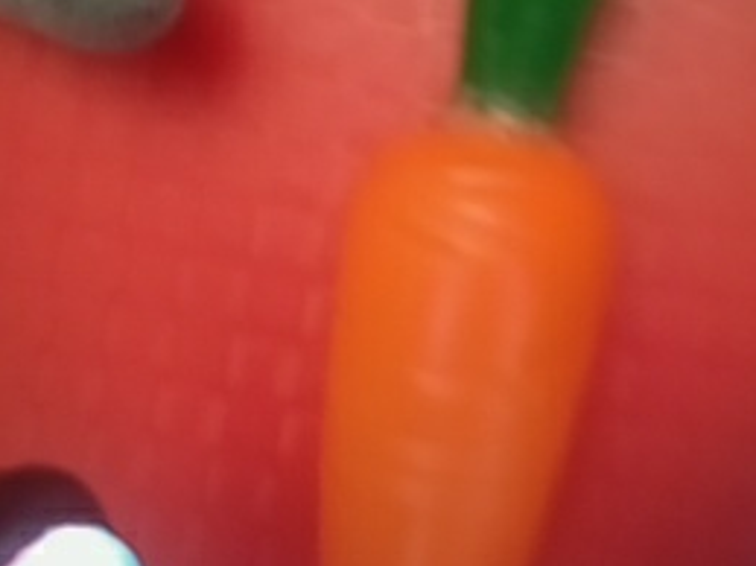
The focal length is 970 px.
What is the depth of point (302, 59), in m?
0.120
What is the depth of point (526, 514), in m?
0.101
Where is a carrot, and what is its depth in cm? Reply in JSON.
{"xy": [477, 246], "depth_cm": 9.5}
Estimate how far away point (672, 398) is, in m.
0.119
